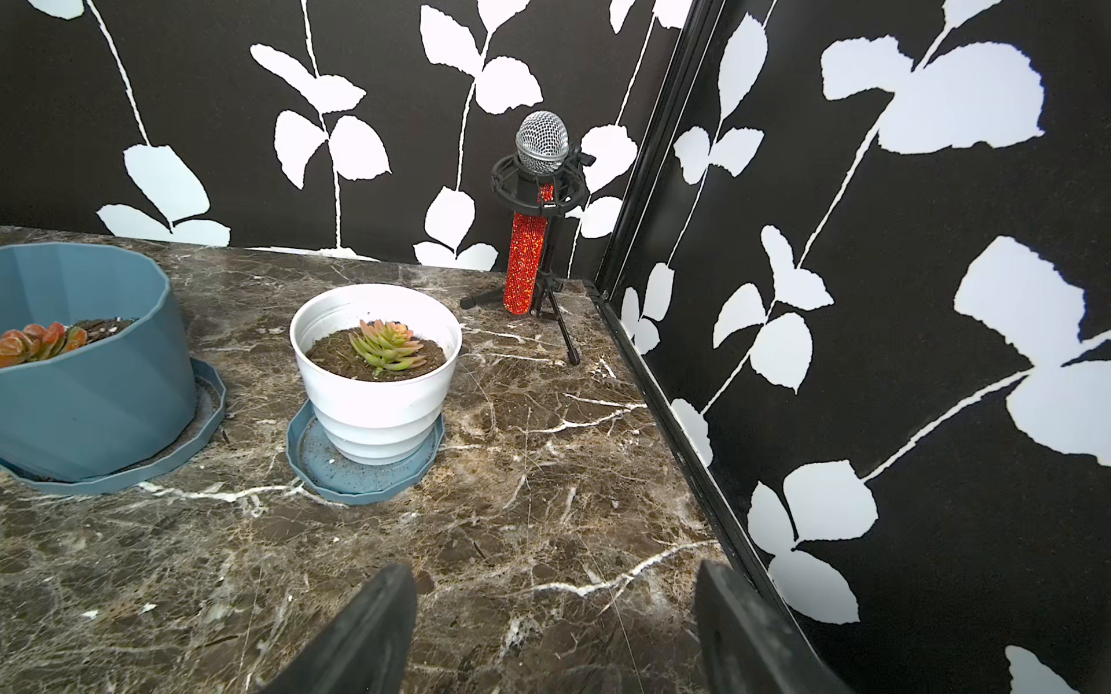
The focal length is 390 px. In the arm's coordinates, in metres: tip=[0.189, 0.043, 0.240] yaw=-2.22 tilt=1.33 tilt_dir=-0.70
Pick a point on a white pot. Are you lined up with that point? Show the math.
White pot: at (376, 417)
Going straight down, the gripper lands: below the image
Gap right in the image ≈ -0.106 m
Gap up in the image ≈ 0.159 m
Image right, in the arm's axes = (cos(yaw), sin(yaw)) = (cos(-2.22), sin(-2.22)) = (-0.605, -0.797)
Image up, in the arm's axes = (-sin(yaw), cos(yaw)) = (0.797, -0.605)
Move = gap right × image right + gap up × image up = -0.106 × (-0.605, -0.797) + 0.159 × (0.797, -0.605) = (0.191, -0.012) m
Target = tip + move = (0.189, 0.043) + (0.191, -0.012) = (0.380, 0.031) m
Length of the move = √(0.191² + (-0.012)²) = 0.191 m
Lined up (within 0.02 m)? 0.191 ≥ 0.02, so no
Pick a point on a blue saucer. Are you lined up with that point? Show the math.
Blue saucer: at (353, 483)
Going straight down, the gripper lands: below the image
Gap right in the image ≈ -0.128 m
Gap up in the image ≈ 0.152 m
Image right, in the arm's axes = (cos(yaw), sin(yaw)) = (cos(-2.22), sin(-2.22)) = (-0.605, -0.797)
Image up, in the arm's axes = (-sin(yaw), cos(yaw)) = (0.797, -0.605)
Move = gap right × image right + gap up × image up = -0.128 × (-0.605, -0.797) + 0.152 × (0.797, -0.605) = (0.199, 0.010) m
Target = tip + move = (0.189, 0.043) + (0.199, 0.010) = (0.388, 0.053) m
Length of the move = √(0.199² + 0.010²) = 0.199 m
Lined up (within 0.02 m)? 0.199 ≥ 0.02, so no
